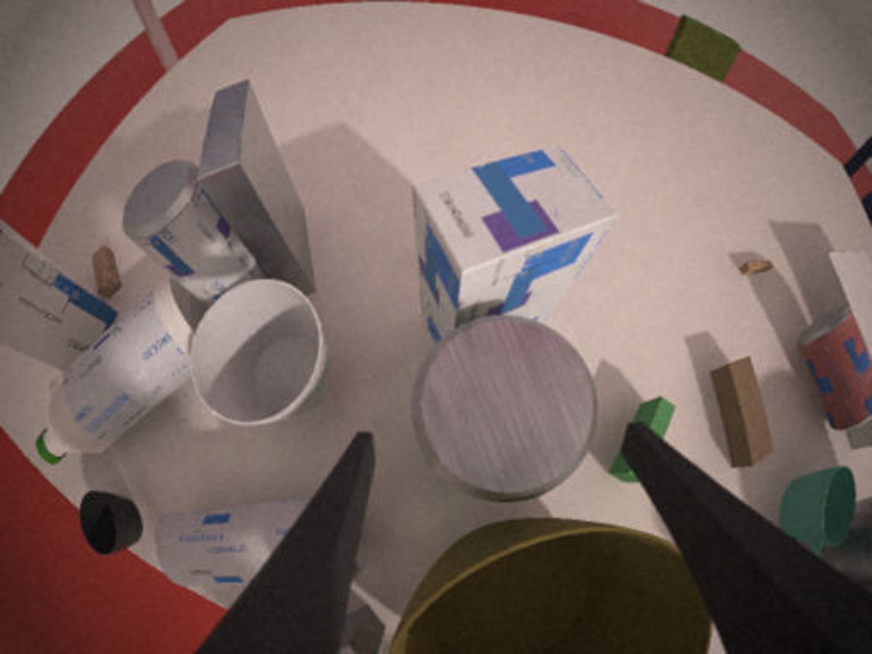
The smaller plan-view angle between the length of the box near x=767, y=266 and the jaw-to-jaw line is 9 degrees.
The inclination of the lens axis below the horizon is 69 degrees.
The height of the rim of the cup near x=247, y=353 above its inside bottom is 0.063 m.
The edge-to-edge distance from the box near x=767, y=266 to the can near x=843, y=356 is 0.079 m.
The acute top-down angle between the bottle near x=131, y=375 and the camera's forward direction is 53 degrees.
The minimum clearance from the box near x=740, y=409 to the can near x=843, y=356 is 0.102 m.
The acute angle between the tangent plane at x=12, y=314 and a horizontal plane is 90 degrees.
